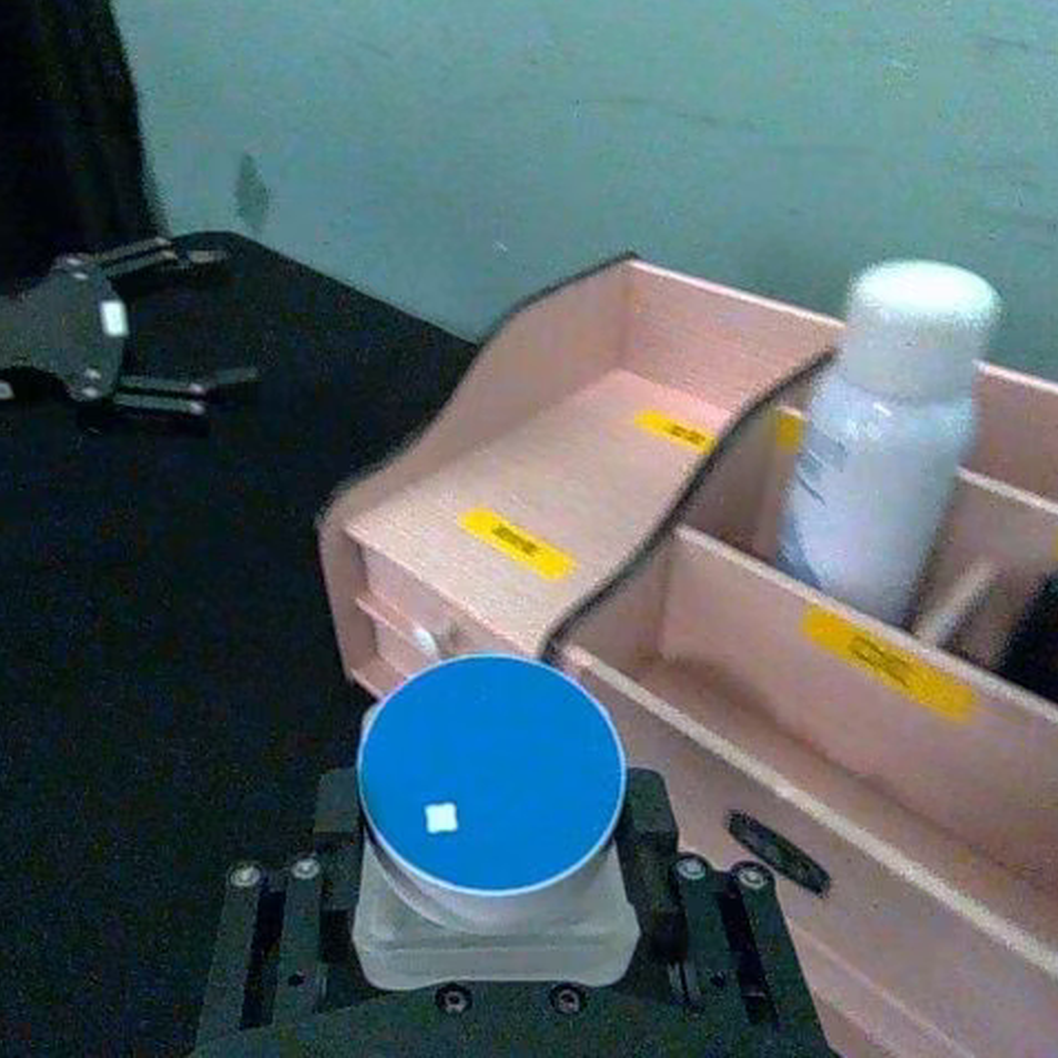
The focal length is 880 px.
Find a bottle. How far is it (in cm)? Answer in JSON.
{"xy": [888, 435], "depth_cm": 23.6}
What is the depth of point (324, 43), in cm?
62.4
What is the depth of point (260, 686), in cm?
38.5
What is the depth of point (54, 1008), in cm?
28.1
